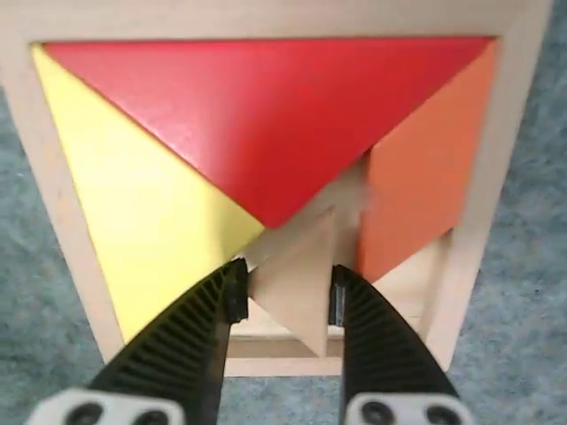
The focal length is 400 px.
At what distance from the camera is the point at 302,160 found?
0.107 m

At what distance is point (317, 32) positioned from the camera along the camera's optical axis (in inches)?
3.64

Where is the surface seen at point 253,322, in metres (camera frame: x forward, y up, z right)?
(0.146, -0.040, -0.014)

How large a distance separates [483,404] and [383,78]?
5.77 inches

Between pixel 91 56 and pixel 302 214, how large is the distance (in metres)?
0.068

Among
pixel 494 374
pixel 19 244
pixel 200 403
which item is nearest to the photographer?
pixel 200 403

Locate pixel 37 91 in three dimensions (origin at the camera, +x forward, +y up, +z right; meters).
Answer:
(0.100, 0.030, -0.064)

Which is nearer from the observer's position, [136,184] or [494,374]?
[136,184]

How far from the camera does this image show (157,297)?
0.434 feet

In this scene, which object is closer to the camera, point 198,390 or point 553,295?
point 198,390

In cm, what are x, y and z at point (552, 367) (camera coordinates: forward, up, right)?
(15.7, -6.1, 10.2)

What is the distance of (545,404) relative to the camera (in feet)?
0.553

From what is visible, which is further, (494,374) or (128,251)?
(494,374)

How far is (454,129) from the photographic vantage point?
0.102m

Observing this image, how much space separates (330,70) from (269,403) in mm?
137

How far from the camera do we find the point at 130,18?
9.2 centimetres

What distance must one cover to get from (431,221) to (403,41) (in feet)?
0.163

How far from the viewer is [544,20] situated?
9.4cm

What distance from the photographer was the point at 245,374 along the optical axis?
0.486 feet

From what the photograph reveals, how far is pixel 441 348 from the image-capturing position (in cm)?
14.4

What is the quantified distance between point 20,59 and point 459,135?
11.0 cm

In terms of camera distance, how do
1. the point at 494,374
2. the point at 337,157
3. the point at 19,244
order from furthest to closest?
the point at 494,374 → the point at 19,244 → the point at 337,157
